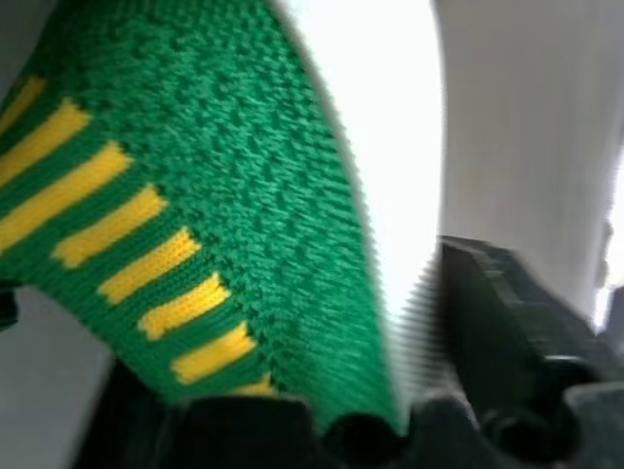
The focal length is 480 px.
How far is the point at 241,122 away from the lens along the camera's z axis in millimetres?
62

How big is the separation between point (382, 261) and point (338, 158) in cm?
1.6

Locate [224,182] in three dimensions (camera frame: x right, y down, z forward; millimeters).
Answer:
(-11, -7, 62)

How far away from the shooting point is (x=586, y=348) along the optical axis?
6.8cm

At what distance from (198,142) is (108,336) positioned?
28 millimetres

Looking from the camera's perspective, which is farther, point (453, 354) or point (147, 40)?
point (453, 354)

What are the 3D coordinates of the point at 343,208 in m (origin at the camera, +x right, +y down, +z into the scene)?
(0.004, -0.004, 0.066)

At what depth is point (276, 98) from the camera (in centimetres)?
6.2

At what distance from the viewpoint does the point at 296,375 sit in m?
0.069

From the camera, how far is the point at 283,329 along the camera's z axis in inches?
2.66

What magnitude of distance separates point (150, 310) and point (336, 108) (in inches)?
1.41

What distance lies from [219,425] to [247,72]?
4.3 centimetres

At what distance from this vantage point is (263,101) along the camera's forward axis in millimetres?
62

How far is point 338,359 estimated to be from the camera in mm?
70

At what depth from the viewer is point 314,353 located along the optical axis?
6.9 centimetres
